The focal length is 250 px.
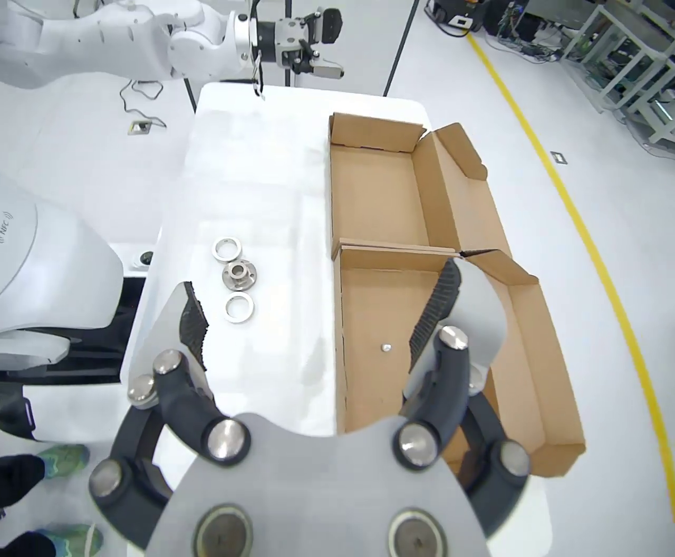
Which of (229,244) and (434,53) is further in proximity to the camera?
(434,53)

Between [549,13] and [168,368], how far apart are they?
4640mm

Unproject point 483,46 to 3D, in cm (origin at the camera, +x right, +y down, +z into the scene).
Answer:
(171.4, -241.1, 255.2)

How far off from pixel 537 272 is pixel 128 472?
1.844m

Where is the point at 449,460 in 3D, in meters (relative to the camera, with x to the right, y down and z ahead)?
(0.179, 0.277, 0.352)

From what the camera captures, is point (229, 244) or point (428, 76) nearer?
point (229, 244)

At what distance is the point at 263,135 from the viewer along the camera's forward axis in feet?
1.892

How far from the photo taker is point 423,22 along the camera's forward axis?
103.68 inches

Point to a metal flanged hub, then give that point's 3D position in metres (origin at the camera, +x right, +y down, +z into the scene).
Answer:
(240, 275), at (-0.142, 0.010, 0.420)

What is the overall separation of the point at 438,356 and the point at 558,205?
7.451ft

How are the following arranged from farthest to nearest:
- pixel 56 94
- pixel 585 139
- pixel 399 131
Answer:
1. pixel 585 139
2. pixel 56 94
3. pixel 399 131

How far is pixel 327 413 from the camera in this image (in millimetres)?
365

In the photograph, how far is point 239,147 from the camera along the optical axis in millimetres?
552

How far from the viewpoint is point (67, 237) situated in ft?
1.137

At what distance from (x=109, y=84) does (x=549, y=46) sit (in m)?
4.721

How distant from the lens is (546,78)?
95.94 inches

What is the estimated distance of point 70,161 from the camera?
52.80 inches

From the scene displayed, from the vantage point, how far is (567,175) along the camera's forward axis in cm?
179.6
